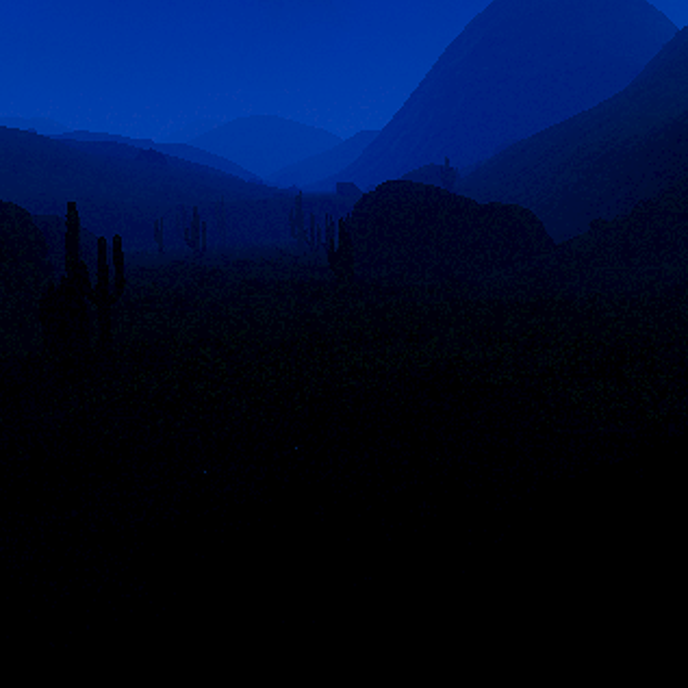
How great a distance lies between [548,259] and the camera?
3484cm

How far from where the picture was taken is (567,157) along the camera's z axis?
2515 inches

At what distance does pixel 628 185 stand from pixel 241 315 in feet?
121

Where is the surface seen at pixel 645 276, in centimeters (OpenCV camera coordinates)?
(1201, -282, 2930)

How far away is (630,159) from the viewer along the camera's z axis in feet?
172

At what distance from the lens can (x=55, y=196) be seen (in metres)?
70.8

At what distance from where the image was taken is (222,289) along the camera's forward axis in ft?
100

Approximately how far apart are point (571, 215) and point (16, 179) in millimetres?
57673

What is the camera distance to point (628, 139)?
57.3 m

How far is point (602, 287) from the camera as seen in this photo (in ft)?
93.3

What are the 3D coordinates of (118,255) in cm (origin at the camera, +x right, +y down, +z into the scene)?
(-523, -202, 1557)

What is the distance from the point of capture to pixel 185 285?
1280 inches

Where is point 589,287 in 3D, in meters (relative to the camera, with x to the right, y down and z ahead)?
(9.64, -2.34, 28.79)

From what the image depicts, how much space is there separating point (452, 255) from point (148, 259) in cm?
2313

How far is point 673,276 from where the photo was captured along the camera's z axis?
2893 centimetres

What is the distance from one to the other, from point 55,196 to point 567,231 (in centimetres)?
5128

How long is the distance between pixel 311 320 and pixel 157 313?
5.72 m

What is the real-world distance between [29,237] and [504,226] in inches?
908
